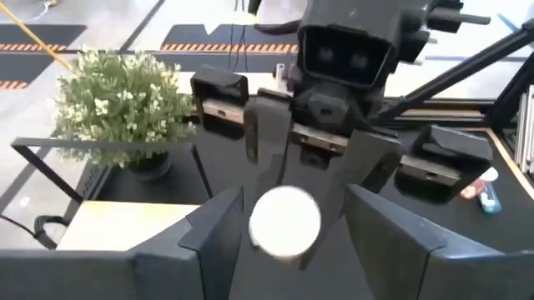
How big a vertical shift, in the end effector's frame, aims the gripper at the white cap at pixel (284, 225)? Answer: down: 0.5 cm
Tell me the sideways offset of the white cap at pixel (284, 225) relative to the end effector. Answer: left: 0.4 cm
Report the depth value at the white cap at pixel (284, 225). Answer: 10.1 cm
